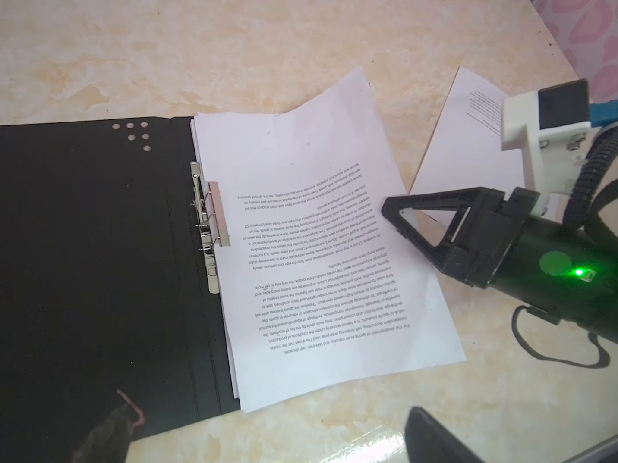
Tell me the sideways distance I'd have to cover to line up with the folder seen at (41,268). Use centimeters. Number only. Count right as positive. -> -20.4
If the end effector travels 50cm straight along where it's pointed, does it stop short of the spine clip seen at (209,224)? Yes or no? -> no
sideways offset the spine clip seen at (209,224) vs gripper
Use centimeters. Number only. Count right as positive. -> -5.8
